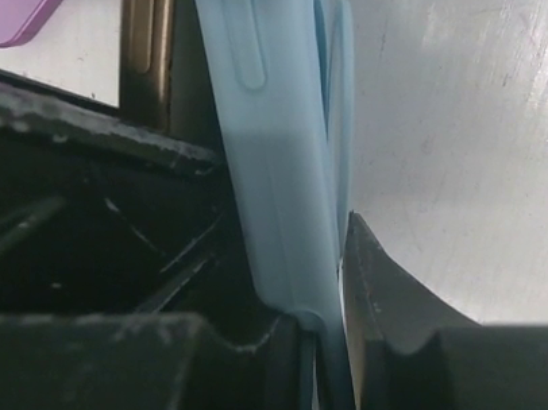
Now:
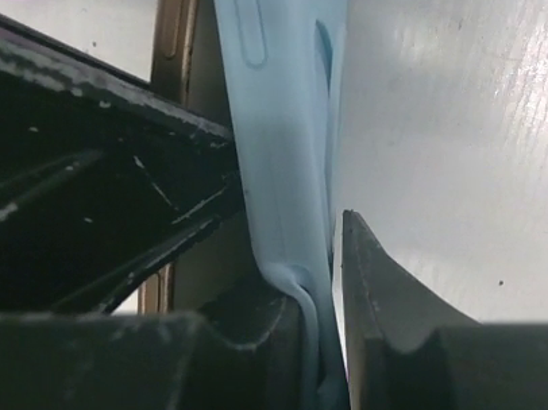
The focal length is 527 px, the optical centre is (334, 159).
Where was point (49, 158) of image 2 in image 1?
moved
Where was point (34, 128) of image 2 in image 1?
moved
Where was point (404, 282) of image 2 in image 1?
on the gripper
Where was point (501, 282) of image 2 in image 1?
hidden
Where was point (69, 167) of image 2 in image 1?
moved
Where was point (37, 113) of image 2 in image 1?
moved
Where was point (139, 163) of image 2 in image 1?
moved
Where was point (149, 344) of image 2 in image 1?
on the gripper
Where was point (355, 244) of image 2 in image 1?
on the gripper
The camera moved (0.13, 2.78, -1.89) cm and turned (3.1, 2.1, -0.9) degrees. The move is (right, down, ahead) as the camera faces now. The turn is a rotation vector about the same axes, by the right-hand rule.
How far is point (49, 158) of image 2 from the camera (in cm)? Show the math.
Same point in image 1: it moved, so can't triangulate
Estimated depth ≈ 7.9 cm
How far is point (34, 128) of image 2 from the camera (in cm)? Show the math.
Same point in image 1: it moved, so can't triangulate
Estimated depth ≈ 7.5 cm
